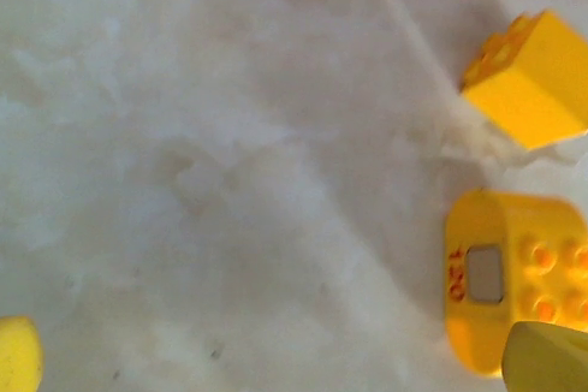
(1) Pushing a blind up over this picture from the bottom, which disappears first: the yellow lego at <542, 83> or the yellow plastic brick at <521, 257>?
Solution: the yellow plastic brick
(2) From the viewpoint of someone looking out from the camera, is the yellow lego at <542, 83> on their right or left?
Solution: right
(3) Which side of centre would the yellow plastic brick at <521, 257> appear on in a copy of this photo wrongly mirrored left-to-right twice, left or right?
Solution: right
